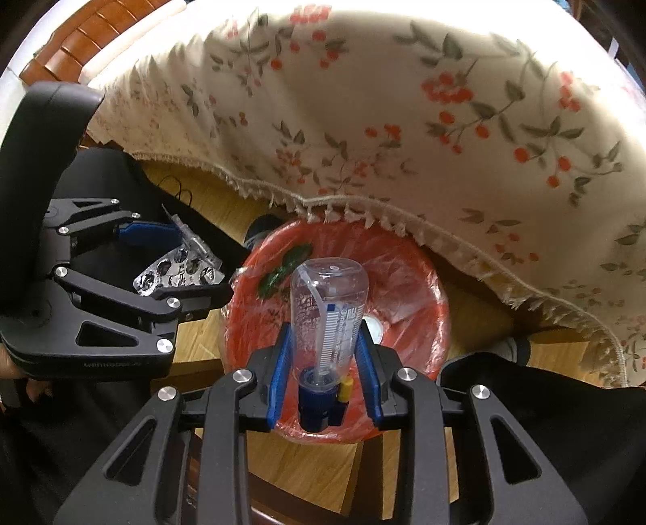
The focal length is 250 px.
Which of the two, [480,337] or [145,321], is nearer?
[145,321]

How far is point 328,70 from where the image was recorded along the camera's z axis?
0.123 meters

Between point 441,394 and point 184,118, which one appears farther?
point 184,118

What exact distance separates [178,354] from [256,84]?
29.61 inches

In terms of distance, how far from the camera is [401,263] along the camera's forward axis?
32.5 cm

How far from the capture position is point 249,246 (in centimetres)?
62.2

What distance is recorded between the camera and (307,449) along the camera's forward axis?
506mm

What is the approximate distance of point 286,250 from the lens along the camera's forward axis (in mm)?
368

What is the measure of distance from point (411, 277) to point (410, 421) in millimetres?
283

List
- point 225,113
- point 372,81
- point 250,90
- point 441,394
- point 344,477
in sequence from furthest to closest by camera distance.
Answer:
point 344,477
point 225,113
point 250,90
point 372,81
point 441,394

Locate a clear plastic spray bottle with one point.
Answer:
(329,307)

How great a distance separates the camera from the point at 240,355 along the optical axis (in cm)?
32.4

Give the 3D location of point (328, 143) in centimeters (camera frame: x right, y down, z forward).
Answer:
(0.8, -10.8, 19.8)

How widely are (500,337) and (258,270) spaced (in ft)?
1.851

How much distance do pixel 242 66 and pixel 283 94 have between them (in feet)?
0.143

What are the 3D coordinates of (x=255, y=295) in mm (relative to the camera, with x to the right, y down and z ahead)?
(-98, 41, 368)

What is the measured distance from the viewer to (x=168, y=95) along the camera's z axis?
0.707ft

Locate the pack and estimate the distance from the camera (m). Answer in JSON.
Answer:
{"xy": [178, 274], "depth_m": 0.150}

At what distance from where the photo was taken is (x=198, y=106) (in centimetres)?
20.9
